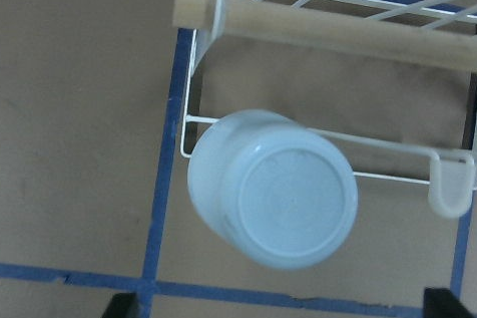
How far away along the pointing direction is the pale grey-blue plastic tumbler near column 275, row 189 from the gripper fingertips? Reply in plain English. The fingertips would draw even with the pale grey-blue plastic tumbler near column 275, row 189 after a forward move of 31 mm.
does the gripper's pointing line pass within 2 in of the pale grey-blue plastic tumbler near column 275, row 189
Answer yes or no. Yes.
